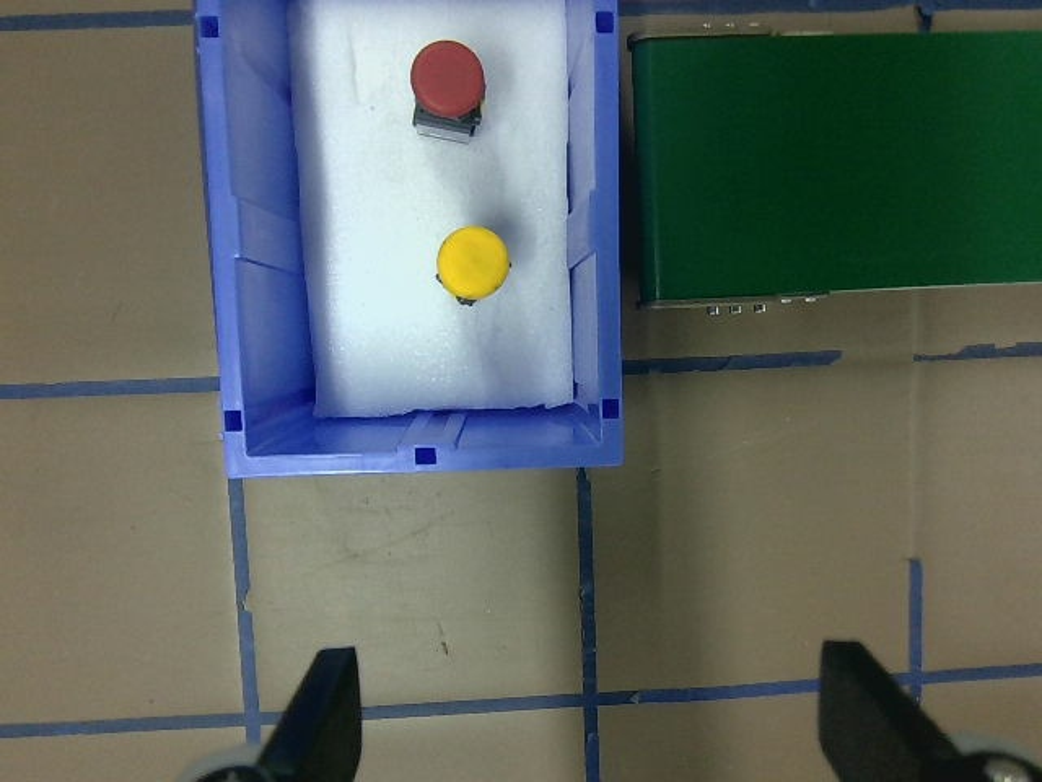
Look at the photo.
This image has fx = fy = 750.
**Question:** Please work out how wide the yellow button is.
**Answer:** approximately 38 mm

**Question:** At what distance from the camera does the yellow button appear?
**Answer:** approximately 409 mm

